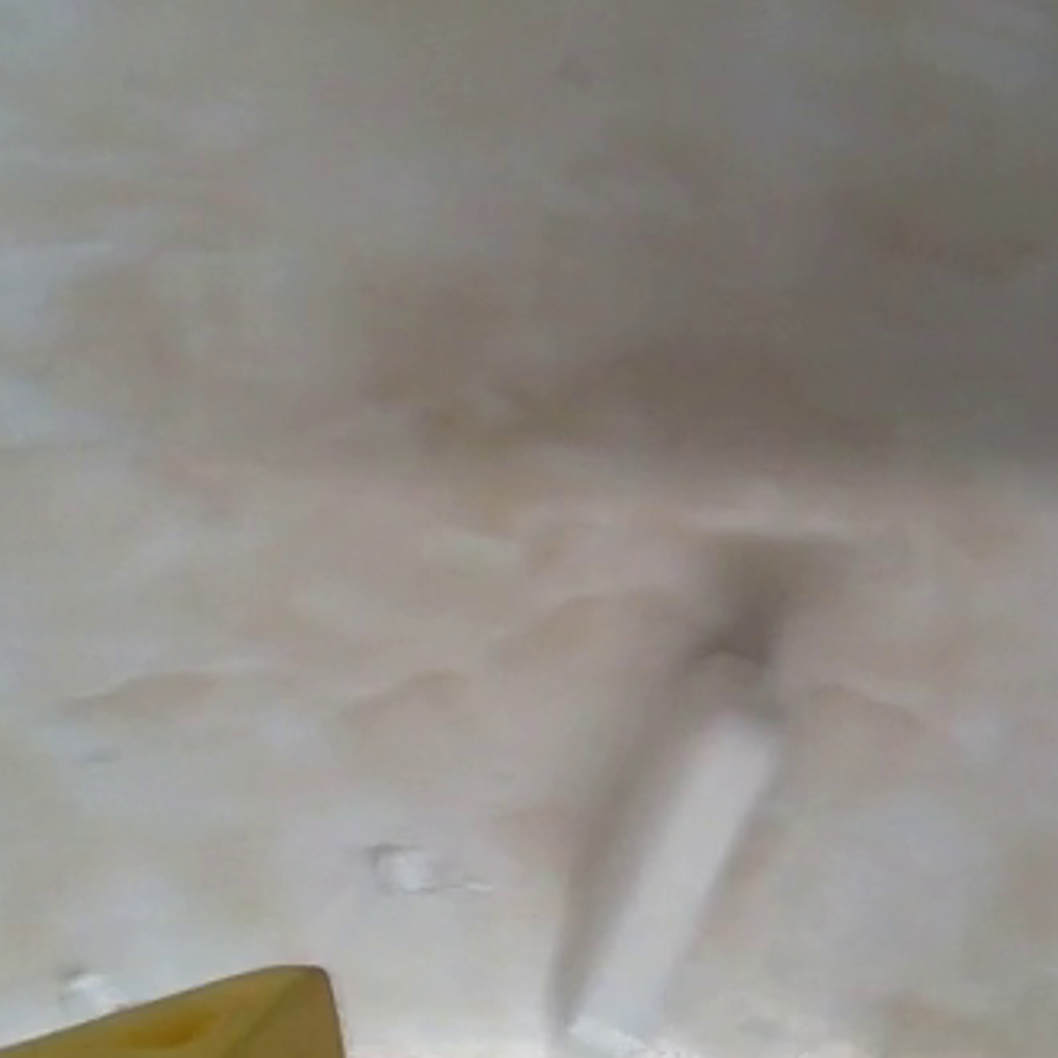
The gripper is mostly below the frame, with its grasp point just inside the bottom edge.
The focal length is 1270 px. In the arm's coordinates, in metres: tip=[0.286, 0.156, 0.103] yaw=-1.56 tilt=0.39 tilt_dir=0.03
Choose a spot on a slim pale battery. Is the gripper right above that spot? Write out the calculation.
Slim pale battery: at (706, 771)
Spot straight below the gripper: (725, 748)
Error right in the image ~ -0.003 m
Error up in the image ~ -0.003 m
Image right, in the arm's axes = (cos(yaw), sin(yaw)) = (cos(-1.56), sin(-1.56)) = (0.011, -1.000)
Image up, in the arm's axes = (-sin(yaw), cos(yaw)) = (1.000, 0.011)
Move = error right * image right + error up * image up = -0.003 * (0.011, -1.000) + (-0.003) * (1.000, 0.011) = (-0.003, 0.003) m
New position = tip + move = (0.286, 0.156) + (-0.003, 0.003) = (0.283, 0.159) m
Distance to move = sqrt((-0.003)**2 + 0.003**2) = 0.004 m
Lined up (within 0.02 m)? 0.004 < 0.02, so yes
